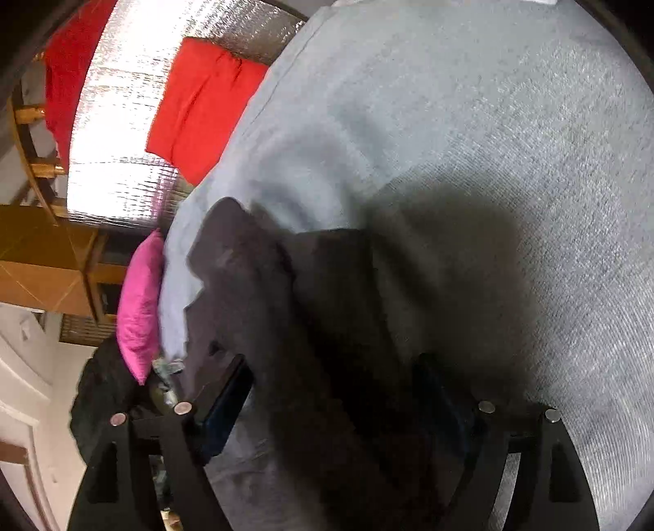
Question: From the camera, how far is the surface at (472, 161)?
(1) 87 mm
(2) 21 mm
(3) 42 mm
(4) 179 mm
Answer: (1) 87 mm

Question: Which has the lower depth value, the surface at (227, 425) or the surface at (347, 175)?
(1) the surface at (227, 425)
(2) the surface at (347, 175)
Answer: (1) the surface at (227, 425)

Question: closest to cam between the surface at (184, 209) and the surface at (428, 221)?
(1) the surface at (428, 221)
(2) the surface at (184, 209)
Answer: (1) the surface at (428, 221)

Question: Is the surface at (211, 404) nearer the camera than the surface at (160, 280) is?
(1) Yes
(2) No
Answer: (1) Yes

Question: What's the as-the-crow-flies distance from the surface at (227, 425) to the surface at (347, 175)?
(1) 250 mm
(2) 139 mm
Answer: (2) 139 mm

Question: Roughly how far is the surface at (211, 404) from the surface at (160, 280) in the actual scene?
(1) 654 mm
(2) 1026 mm
Answer: (1) 654 mm

Question: Can you estimate how far the surface at (184, 209) is from the surface at (472, 161)?
(1) 364 mm
(2) 584 mm
(3) 934 mm
(4) 1496 mm
Answer: (2) 584 mm

